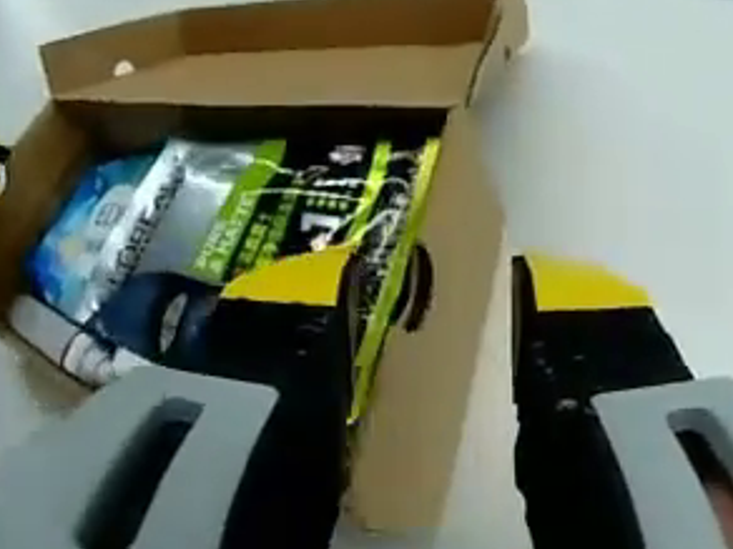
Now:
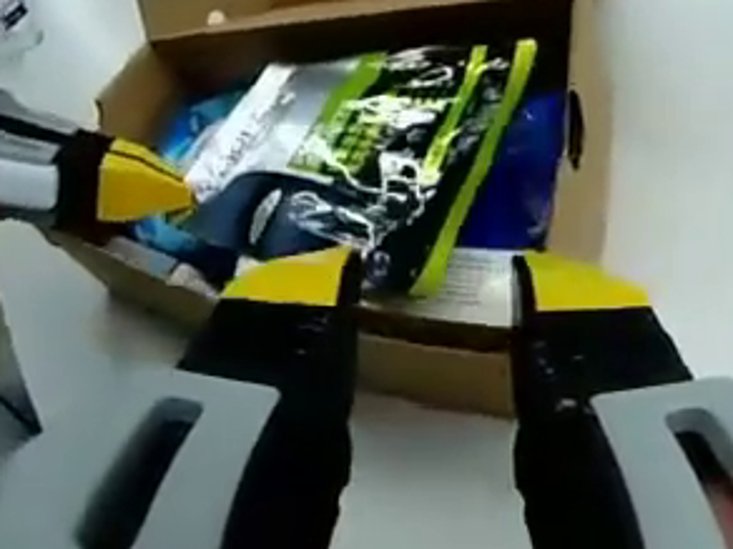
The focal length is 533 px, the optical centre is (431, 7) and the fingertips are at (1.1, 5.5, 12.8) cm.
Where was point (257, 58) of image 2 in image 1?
[159, 125]
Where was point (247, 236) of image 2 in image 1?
[158, 343]
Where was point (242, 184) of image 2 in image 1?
[146, 283]
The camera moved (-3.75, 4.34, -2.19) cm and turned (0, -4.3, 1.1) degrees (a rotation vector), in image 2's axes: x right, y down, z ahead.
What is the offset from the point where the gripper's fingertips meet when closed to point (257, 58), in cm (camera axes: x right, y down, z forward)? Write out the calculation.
Match in image 1: (159, 125)
Lens distortion: too large to triangulate
Depth by eye ≈ 30.5 cm
Right of the camera ≈ -10.4 cm
Down from the camera ≈ 3.1 cm
From the fingertips = (right, down, depth) - fingertips = (-10.4, 3.1, 30.5) - (1.1, 5.5, 12.8) = (-11.5, -2.4, 17.7) cm
Between the fingers? no
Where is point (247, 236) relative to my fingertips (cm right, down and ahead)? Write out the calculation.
Match in image 1: (158, 343)
Lens distortion: too large to triangulate
Depth by eye ≈ 18.9 cm
Right of the camera ≈ -7.3 cm
Down from the camera ≈ 9.1 cm
From the fingertips = (right, down, depth) - fingertips = (-7.3, 9.1, 18.9) - (1.1, 5.5, 12.8) = (-8.4, 3.6, 6.1) cm
Between the fingers? no
